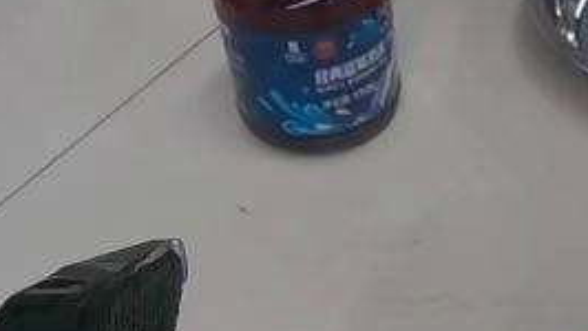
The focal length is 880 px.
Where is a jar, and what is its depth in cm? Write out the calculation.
Position in the image: (303, 5)
Opposite edges: (220, 18), (390, 2)
Apparent span = √((390 - 220)² + (18 - 2)²) = 171 px
Physical span ≈ 5.2 cm
Distance = focal length · physical span / apparent span = 880 · 5.2 / 171 = 26.8 cm
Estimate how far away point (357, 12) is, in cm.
26.2
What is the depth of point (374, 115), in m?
0.29
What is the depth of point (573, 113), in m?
0.30
